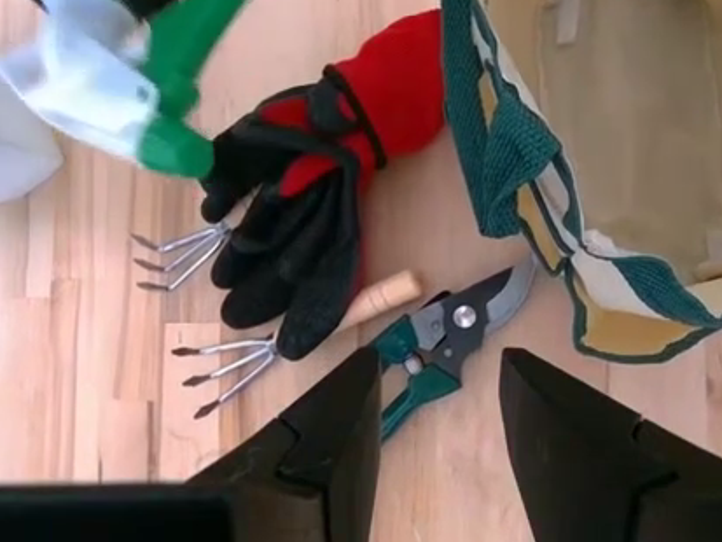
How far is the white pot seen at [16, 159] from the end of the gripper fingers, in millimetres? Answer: 378
